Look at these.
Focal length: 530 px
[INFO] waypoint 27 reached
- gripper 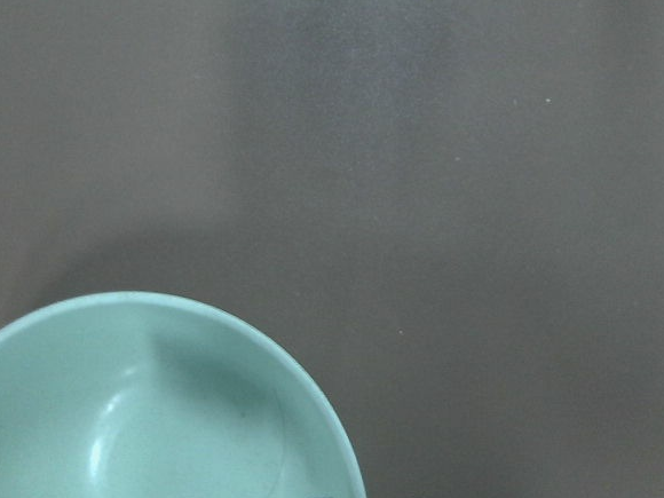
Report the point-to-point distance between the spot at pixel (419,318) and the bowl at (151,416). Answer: 106 mm
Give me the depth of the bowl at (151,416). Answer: 195 mm
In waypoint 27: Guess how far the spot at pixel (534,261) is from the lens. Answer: 205 mm
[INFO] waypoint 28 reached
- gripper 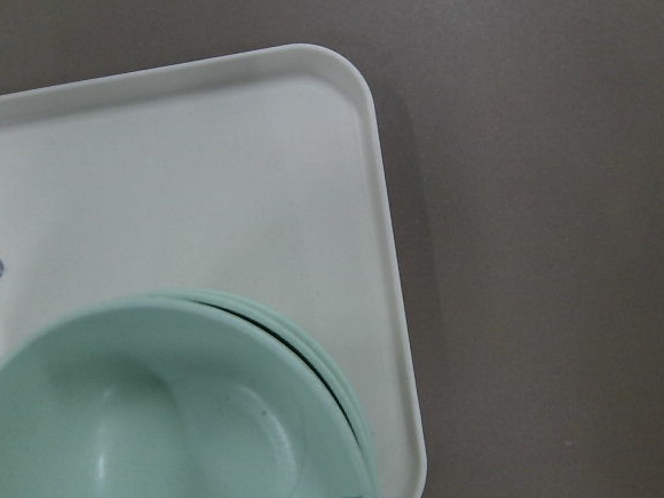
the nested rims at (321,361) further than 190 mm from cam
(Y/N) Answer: Y
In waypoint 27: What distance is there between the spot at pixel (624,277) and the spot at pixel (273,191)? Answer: 139 mm
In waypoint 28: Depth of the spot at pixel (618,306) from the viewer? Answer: 234 mm
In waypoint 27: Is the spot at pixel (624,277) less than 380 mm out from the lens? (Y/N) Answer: Y
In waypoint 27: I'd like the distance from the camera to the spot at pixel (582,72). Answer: 211 mm
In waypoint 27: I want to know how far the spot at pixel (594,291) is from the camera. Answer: 204 mm
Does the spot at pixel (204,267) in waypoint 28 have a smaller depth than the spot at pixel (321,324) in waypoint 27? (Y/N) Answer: N
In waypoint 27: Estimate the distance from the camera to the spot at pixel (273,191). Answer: 208 mm
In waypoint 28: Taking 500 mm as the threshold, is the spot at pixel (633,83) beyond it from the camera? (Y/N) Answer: N
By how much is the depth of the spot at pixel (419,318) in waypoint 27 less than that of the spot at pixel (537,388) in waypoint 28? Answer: 32 mm
